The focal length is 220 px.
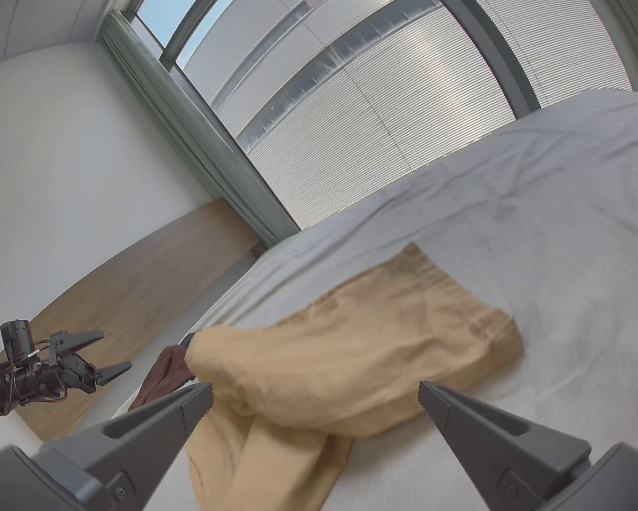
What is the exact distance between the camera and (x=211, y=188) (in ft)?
4.366

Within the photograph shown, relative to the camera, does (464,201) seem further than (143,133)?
No

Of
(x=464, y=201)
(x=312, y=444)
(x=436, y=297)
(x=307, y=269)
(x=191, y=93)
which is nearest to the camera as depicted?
(x=312, y=444)

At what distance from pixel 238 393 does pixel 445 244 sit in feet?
1.005

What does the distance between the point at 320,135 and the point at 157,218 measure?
0.985 meters

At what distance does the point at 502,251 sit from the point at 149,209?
1406 mm

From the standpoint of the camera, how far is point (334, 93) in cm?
97.5

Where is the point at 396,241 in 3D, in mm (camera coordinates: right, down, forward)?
(139, -26, 385)

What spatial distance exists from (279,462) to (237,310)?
57.4cm

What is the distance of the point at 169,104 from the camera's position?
1.070 meters

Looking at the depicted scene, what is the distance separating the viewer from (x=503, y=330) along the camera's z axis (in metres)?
0.117

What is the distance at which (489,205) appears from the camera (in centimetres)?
28.5

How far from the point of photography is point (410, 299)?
23.2 centimetres

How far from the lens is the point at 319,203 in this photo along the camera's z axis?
129.0 centimetres

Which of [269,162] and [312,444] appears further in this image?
[269,162]

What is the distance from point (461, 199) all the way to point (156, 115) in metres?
1.766

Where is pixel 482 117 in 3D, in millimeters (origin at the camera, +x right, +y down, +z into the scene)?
(750, -648, 789)

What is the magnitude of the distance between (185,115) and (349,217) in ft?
3.868

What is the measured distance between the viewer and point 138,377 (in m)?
0.640

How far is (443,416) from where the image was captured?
0.063 metres

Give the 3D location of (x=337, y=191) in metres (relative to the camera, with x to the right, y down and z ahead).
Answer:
(0.101, -0.358, 1.218)

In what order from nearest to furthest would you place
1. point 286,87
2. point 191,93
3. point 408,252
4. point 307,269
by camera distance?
point 408,252, point 307,269, point 286,87, point 191,93
